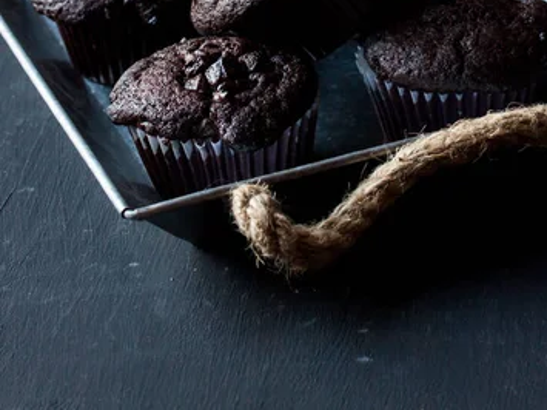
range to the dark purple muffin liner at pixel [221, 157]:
78.7 cm
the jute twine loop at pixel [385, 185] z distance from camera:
74.4 cm
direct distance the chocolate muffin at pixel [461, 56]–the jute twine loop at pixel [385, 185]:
7.6 cm
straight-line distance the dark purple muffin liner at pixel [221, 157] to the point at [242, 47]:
4.6 cm
